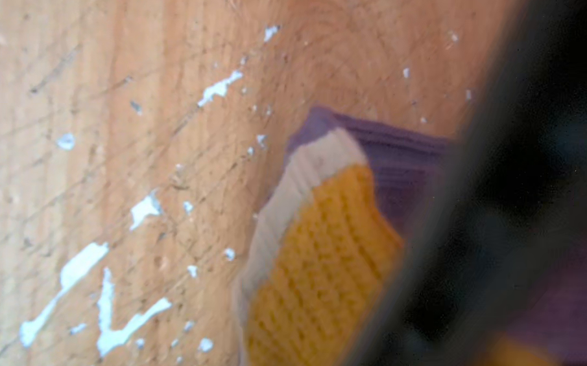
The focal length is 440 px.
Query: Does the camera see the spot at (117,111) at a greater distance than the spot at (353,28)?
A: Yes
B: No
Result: B
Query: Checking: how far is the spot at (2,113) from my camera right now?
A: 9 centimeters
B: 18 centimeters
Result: A
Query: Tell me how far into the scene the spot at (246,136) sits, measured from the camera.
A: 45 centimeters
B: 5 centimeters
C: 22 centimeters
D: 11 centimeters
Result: D
